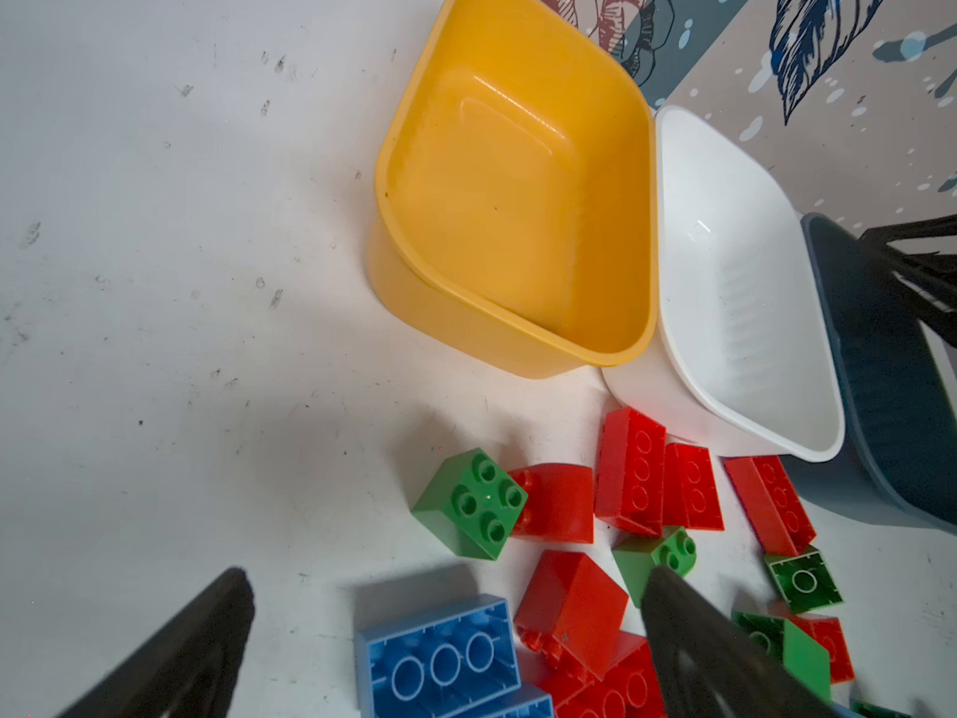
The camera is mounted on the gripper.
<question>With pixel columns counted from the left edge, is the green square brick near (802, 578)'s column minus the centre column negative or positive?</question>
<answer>positive</answer>
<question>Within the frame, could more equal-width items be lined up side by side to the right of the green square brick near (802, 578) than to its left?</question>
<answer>no</answer>
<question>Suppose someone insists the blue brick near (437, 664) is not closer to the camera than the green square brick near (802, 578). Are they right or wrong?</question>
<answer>wrong</answer>
